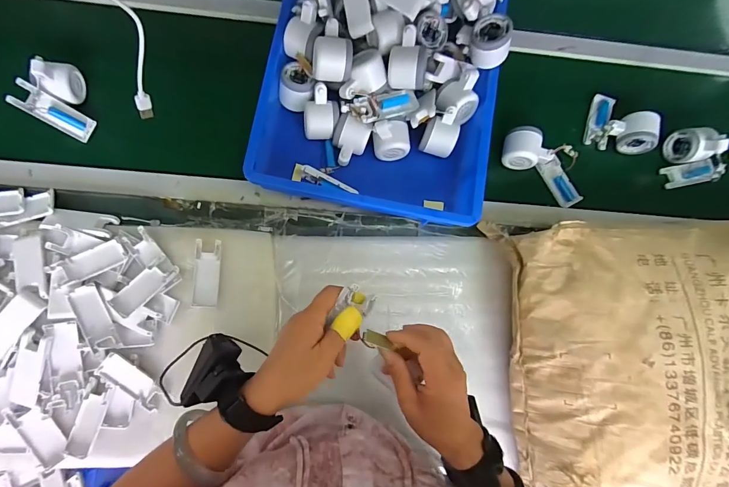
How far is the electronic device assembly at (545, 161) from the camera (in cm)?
62.7
